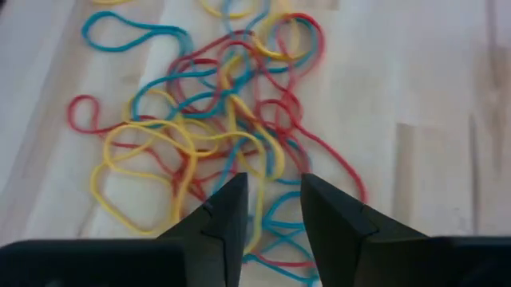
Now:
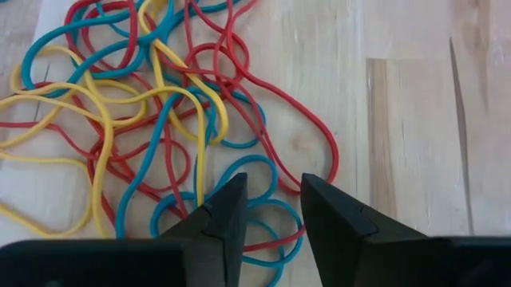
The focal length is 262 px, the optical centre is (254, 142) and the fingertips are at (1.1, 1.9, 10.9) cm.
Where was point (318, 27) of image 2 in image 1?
[360, 94]
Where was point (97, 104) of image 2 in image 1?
[185, 137]
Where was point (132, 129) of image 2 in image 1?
[207, 159]
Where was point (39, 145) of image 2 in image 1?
[137, 163]
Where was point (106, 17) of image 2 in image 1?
[197, 72]
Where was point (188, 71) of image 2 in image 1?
[255, 120]
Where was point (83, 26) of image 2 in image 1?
[179, 77]
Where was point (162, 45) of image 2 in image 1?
[237, 98]
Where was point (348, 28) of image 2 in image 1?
[384, 97]
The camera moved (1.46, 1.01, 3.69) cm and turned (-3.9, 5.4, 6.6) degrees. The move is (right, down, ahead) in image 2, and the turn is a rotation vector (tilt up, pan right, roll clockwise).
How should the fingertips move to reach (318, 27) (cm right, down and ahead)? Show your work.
In image 1: (360, 94)
Lens distortion: small
With the camera's turn undone = (360, 94) rotated by (3.9, -5.4, -6.6) degrees = (327, 67)
Disparity in y = 67 - 27 = 40 px
Pixels from centre = 67 - 142 = -75 px
Depth = (focal length * move down - pixels from centre * move ahead) / disparity = (262 * 1.01 - (-75) * 3.69) / 40 = (264.62 - (-276.75)) / 40 = 541.37 / 40 = 13.5 cm
Right of the camera = (x - centre x) * depth / focal length = (318 - 254) * 13.5 / 262 = 3.3 cm
Down from the camera = (y - centre y) * depth / focal length = (27 - 142) * 13.5 / 262 = -5.9 cm
From the fingertips = (right, down, depth) - fingertips = (3.3, -5.9, 13.5) - (1.1, 1.9, 10.9) = (2.2, -7.8, 2.6) cm
Between the fingers? no
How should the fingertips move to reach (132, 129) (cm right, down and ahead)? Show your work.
In image 1: (207, 159)
Lens distortion: small
With the camera's turn undone = (207, 159) rotated by (3.9, -5.4, -6.6) degrees = (183, 148)
Disparity in x = 183 - 132 = 51 px
Pixels from centre = 183 - 254 = -71 px
Depth = (focal length * move right - pixels from centre * move ahead) / disparity = (262 * 1.46 - (-71) * 3.69) / 51 = (382.52 - (-261.99)) / 51 = 644.51 / 51 = 12.6 cm
Right of the camera = (x - centre x) * depth / focal length = (132 - 254) * 12.6 / 262 = -5.9 cm
Down from the camera = (y - centre y) * depth / focal length = (129 - 142) * 12.6 / 262 = -0.6 cm
From the fingertips = (right, down, depth) - fingertips = (-5.9, -0.6, 12.6) - (1.1, 1.9, 10.9) = (-7.0, -2.5, 1.7) cm
Between the fingers? no
